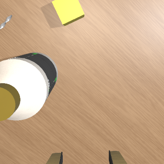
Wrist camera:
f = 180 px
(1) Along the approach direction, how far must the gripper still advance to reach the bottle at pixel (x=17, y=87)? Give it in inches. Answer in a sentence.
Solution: The forward offset of the bottle at pixel (x=17, y=87) from the gripper's fingertips along the gripper's axis is 2.5 in.
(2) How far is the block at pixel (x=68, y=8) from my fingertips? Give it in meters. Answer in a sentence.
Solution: The distance from the fingertips to the block at pixel (x=68, y=8) is 0.187 m.
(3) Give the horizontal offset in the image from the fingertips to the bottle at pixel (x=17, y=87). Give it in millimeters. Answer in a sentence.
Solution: Relative to the jaws, the side-to-side position of the bottle at pixel (x=17, y=87) is 62 mm left.
